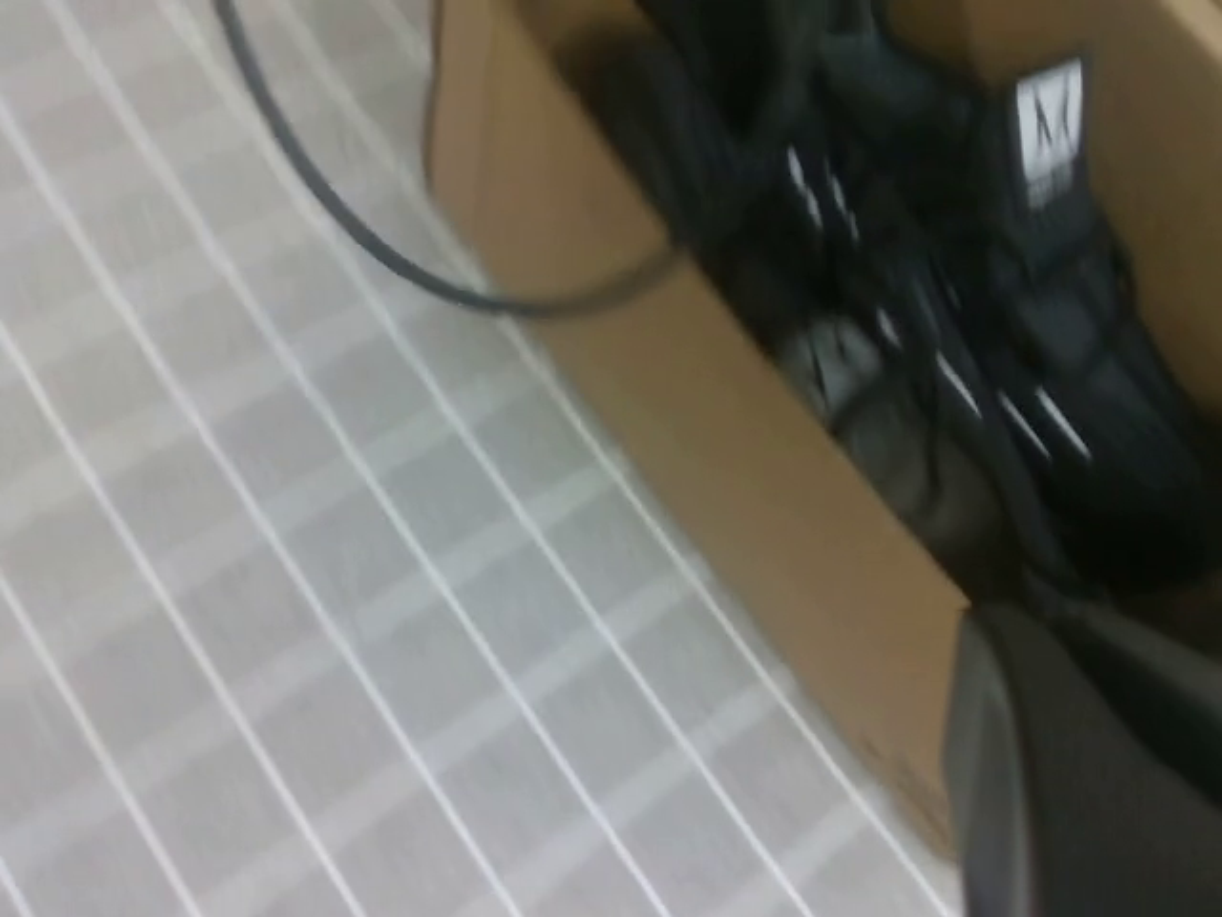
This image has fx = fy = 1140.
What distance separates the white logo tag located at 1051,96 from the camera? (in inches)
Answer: 15.0 inches.
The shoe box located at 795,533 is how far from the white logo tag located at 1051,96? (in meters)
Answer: 0.170 meters.
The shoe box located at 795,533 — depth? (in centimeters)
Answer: 35.6 centimeters.
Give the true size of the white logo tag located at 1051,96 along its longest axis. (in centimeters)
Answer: 4.0 centimeters.
